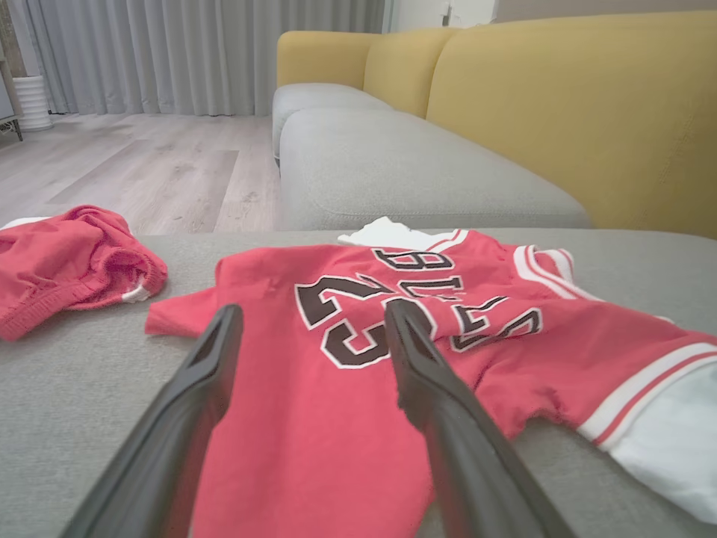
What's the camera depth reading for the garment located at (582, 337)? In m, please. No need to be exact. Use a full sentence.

Relative to the camera, the garment located at (582, 337) sits at a depth of 0.27m.

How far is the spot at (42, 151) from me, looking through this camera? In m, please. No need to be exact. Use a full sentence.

The spot at (42, 151) has a depth from the camera of 2.02m.

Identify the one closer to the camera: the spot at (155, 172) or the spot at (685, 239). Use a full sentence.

Comparing the spot at (155, 172) and the spot at (685, 239), the smaller distance from the camera belongs to the spot at (685, 239).

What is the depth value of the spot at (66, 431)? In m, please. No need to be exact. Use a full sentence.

The estimated depth of the spot at (66, 431) from the camera is 0.18m.

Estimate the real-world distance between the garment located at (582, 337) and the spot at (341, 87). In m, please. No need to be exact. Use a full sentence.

Taking depth into account, the garment located at (582, 337) and the spot at (341, 87) are 2.43m apart.

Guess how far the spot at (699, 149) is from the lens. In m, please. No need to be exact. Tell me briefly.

Measured from the camera, the spot at (699, 149) is 0.66m away.

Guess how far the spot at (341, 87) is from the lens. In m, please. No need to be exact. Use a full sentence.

The z-distance from the camera to the spot at (341, 87) is 2.36m.

